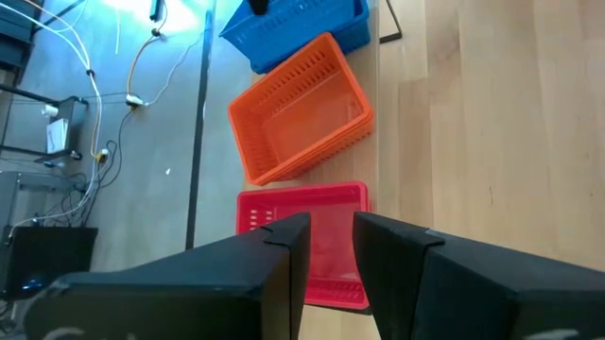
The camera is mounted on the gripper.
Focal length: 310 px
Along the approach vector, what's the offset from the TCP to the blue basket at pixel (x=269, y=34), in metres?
0.302m
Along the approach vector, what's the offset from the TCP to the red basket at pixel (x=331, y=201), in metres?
0.210m
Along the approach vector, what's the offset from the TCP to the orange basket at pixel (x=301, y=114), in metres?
0.295m
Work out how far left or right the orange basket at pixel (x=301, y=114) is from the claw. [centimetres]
1.7cm left
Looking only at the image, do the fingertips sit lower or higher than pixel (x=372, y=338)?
higher
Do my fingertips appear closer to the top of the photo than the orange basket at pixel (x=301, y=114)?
no
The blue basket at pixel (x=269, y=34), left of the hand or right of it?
left
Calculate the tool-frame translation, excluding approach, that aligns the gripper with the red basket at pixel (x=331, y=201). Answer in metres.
0.018m right / 0.089m down
